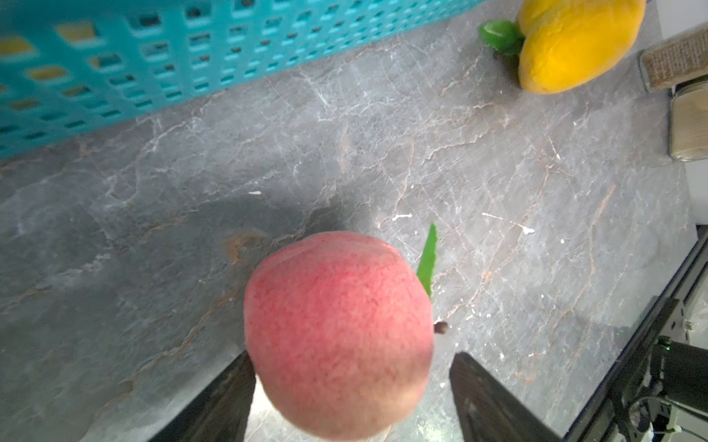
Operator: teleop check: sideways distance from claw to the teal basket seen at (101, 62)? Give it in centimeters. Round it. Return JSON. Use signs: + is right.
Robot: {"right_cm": -7}
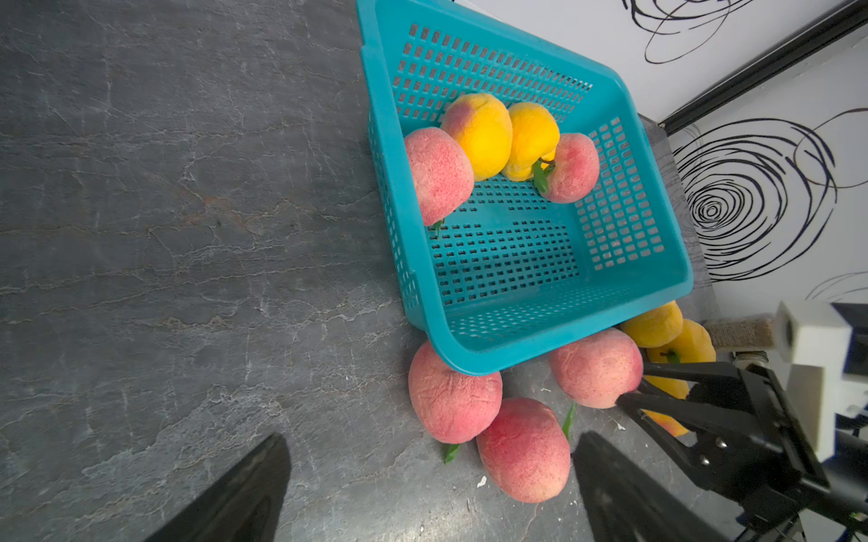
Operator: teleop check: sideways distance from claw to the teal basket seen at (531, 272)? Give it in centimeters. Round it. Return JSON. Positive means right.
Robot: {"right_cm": 12}
